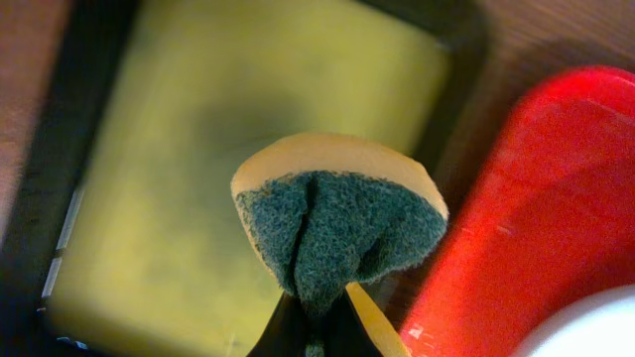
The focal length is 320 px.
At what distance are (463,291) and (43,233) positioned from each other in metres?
0.25

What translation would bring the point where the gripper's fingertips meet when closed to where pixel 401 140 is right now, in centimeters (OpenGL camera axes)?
(5.0, 5.7, -9.6)

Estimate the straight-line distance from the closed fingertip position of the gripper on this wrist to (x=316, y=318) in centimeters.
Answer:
1.8

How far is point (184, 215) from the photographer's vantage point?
0.20 m

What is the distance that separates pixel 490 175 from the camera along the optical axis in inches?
7.63

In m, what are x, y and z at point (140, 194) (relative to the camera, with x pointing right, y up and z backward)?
(-0.108, -0.010, -0.193)

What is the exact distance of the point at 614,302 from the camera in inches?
7.97

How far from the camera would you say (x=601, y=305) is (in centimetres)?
20.3

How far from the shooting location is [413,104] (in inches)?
7.42

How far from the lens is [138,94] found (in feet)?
0.61

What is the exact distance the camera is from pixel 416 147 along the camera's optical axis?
0.628ft

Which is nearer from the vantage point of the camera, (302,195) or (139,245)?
(302,195)

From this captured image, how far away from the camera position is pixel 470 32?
0.604 feet

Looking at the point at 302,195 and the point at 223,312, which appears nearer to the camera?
the point at 302,195

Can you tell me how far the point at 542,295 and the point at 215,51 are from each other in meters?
0.25

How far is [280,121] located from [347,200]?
127 millimetres

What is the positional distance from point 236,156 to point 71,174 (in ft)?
0.30

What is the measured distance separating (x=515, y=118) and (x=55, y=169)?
0.26m

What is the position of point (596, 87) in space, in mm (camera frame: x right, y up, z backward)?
(157, 52, -180)

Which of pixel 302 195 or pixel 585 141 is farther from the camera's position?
pixel 585 141

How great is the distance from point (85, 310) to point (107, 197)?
7.5cm

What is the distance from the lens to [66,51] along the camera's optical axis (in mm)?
152

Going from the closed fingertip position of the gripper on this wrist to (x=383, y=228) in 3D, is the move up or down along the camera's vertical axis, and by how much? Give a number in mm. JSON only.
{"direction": "up", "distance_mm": 22}

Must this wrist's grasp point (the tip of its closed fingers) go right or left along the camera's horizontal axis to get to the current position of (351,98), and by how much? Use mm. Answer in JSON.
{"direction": "right", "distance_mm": 20}

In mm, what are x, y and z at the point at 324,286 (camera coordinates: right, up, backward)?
(1, -25, -75)
